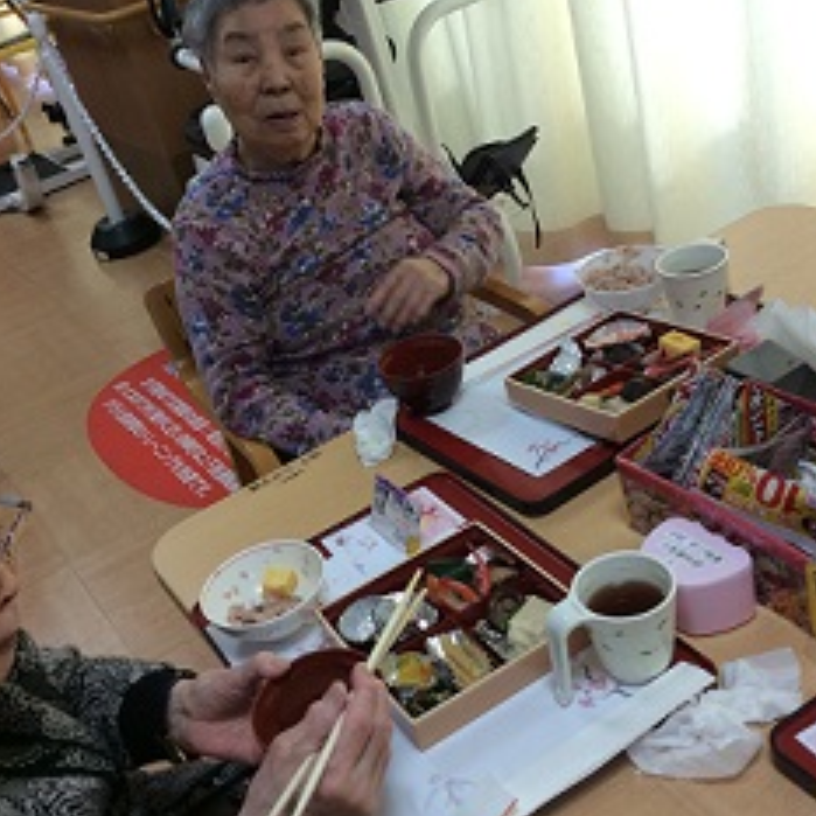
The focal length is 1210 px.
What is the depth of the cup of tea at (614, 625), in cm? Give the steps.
Edge pixels: (621, 550), (621, 685)
Physical span ≈ 11.1 cm
Span in the image = 685 - 550 = 135 px
Distance = focal length × physical span / span in the image = 1210 × 11.1 / 135 = 99.5 cm
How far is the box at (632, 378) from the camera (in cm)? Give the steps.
Edge pixels: (505, 387), (732, 343)
Physical span ≈ 26.6 cm
Span in the image = √((732 - 505)² + (387 - 343)²) = 231 px
Distance = focal length × physical span / span in the image = 1210 × 26.6 / 231 = 139.3 cm
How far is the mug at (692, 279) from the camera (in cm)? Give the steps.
Edge pixels: (697, 241), (697, 329)
Physical span ≈ 10.8 cm
Span in the image = 329 - 241 = 88 px
Distance = focal length × physical span / span in the image = 1210 × 10.8 / 88 = 148.5 cm
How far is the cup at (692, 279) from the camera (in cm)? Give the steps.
Edge pixels: (697, 241), (697, 329)
Physical span ≈ 10.7 cm
Span in the image = 329 - 241 = 88 px
Distance = focal length × physical span / span in the image = 1210 × 10.7 / 88 = 147.1 cm
